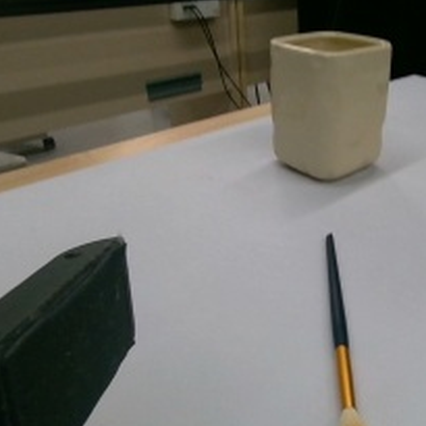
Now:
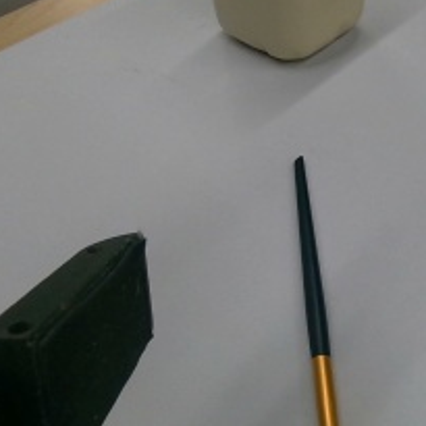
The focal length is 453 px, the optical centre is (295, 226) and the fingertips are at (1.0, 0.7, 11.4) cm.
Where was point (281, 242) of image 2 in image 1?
[313, 283]
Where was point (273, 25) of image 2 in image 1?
[315, 149]
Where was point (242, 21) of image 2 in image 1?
[292, 150]
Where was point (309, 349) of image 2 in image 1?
[332, 346]
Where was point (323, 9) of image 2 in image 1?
[352, 145]
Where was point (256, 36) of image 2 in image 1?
[302, 159]
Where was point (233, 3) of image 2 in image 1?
[289, 137]
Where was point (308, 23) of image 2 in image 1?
[341, 153]
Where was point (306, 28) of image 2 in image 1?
[339, 155]
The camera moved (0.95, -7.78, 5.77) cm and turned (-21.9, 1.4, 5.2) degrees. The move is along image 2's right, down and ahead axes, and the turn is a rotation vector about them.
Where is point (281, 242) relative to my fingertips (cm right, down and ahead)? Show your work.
Match in image 1: (313, 283)
Lens distortion: small
Corrected for the turn = (313, 283) rotated by (21.9, -1.4, -5.2) degrees = (299, 106)
Parallax in y = 106 − 242 = -136 px
Pixels from centre = 106 − 226 = -120 px
Depth = (focal length × move down − pixels from centre × move ahead) / parallax = (453 × (-7.78) − (-120) × 5.77) / (-136) = (-3524.34 − (-692.4)) / (-136) = -2831.94 / (-136) = 20.8 cm
Right of the camera = (x − centre x) × depth / focal length = (281 − 295) × 20.8 / 453 = -0.6 cm
Down from the camera = (y − centre y) × depth / focal length = (242 − 226) × 20.8 / 453 = 0.7 cm
From the fingertips = (right, down, depth) − fingertips = (-0.6, 0.7, 20.8) − (1.0, 0.7, 11.4) = (-1.6, 0.0, 9.4) cm
If I closed now, would that point be between the fingertips? no
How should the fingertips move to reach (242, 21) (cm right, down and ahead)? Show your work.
Match in image 1: (292, 150)
Lens distortion: small
Corrected for the turn = (292, 150) rotated by (21.9, -1.4, -5.2) degrees = (263, -49)
Parallax in y = -49 − 21 = -70 px
Pixels from centre = -49 − 226 = -275 px
Depth = (focal length × move down − pixels from centre × move ahead) / parallax = (453 × (-7.78) − (-275) × 5.77) / (-70) = (-3524.34 − (-1586.75)) / (-70) = -1937.59 / (-70) = 27.7 cm
Right of the camera = (x − centre x) × depth / focal length = (242 − 295) × 27.7 / 453 = -3.2 cm
Down from the camera = (y − centre y) × depth / focal length = (21 − 226) × 27.7 / 453 = -12.5 cm
From the fingertips = (right, down, depth) − fingertips = (-3.2, -12.5, 27.7) − (1.0, 0.7, 11.4) = (-4.2, -13.2, 16.3) cm
If I closed now, would that point be between the fingertips? no
